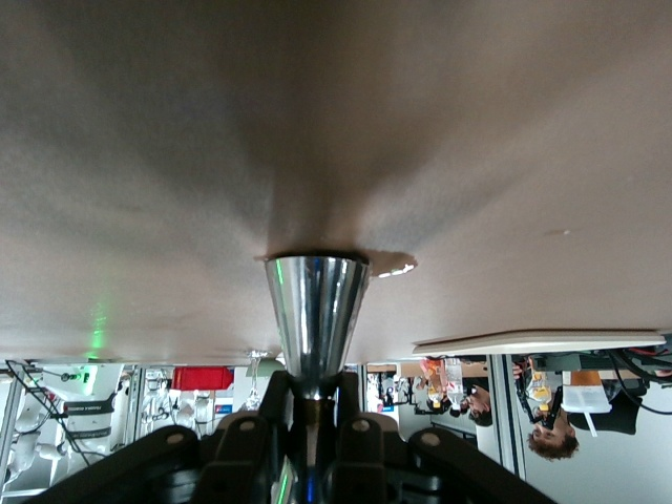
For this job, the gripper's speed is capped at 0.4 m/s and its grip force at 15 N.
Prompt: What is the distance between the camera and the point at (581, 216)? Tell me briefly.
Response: Approximately 11 centimetres.

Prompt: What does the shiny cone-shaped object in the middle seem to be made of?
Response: Polished metal

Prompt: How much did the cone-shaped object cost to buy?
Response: The photo can't show what it cost, so I can't tell.

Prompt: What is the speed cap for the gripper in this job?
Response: The gripper's speed is capped at 0.4 m/s.

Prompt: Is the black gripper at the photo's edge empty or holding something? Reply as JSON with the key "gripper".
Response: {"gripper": "holding something"}

